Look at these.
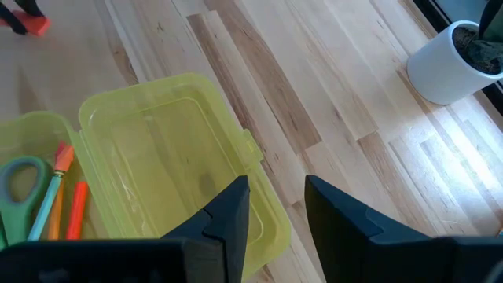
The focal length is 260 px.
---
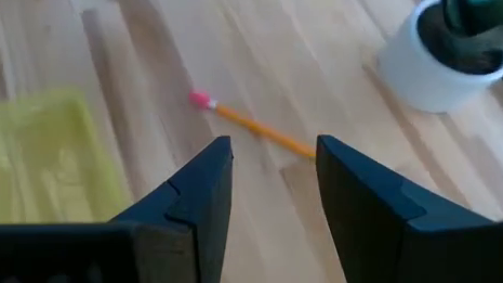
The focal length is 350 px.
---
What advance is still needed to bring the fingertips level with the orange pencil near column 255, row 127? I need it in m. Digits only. 0.220
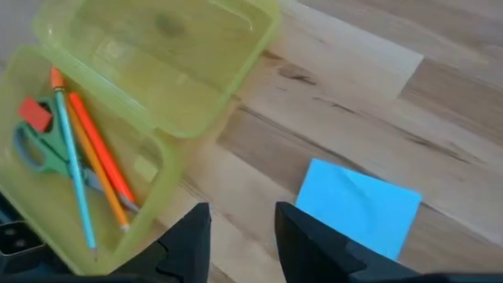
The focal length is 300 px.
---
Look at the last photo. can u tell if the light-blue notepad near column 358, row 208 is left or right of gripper right
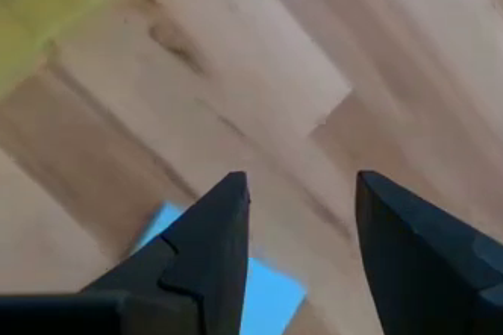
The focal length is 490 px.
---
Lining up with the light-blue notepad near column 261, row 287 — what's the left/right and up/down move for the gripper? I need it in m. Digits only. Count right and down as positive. -0.012, +0.096
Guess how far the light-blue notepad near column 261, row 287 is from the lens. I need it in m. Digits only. 0.220
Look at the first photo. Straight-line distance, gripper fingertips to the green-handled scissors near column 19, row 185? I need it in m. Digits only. 0.266
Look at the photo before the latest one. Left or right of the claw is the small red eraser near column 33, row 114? left
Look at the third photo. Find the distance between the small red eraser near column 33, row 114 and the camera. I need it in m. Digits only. 0.311
